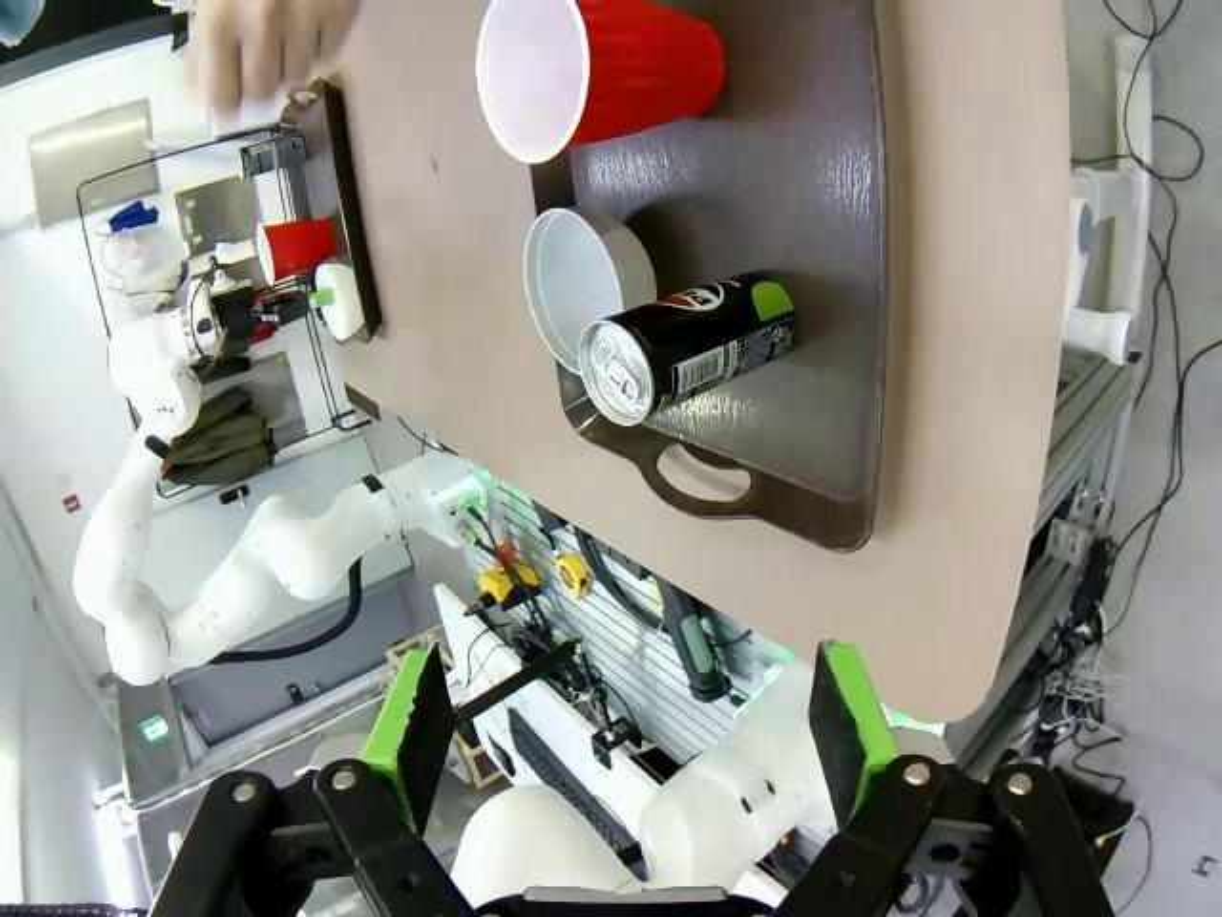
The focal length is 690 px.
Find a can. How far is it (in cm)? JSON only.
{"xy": [659, 354], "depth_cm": 30.9}
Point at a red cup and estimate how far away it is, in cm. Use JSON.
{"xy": [652, 65], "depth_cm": 29.6}
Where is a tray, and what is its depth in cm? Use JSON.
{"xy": [770, 182], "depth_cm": 34.7}
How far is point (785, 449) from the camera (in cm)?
41.5
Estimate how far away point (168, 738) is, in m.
3.605
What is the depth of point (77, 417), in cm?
318.6
